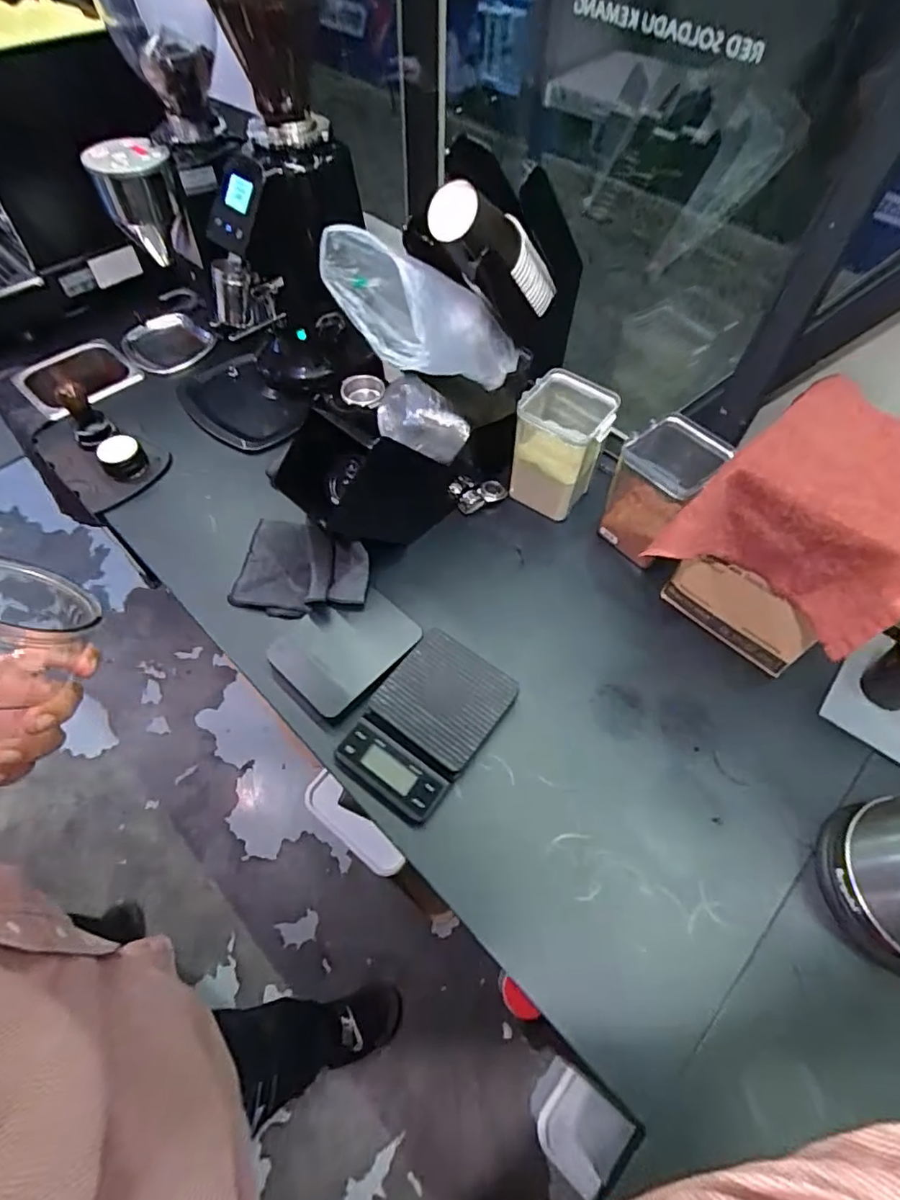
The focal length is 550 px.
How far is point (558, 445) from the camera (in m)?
0.73
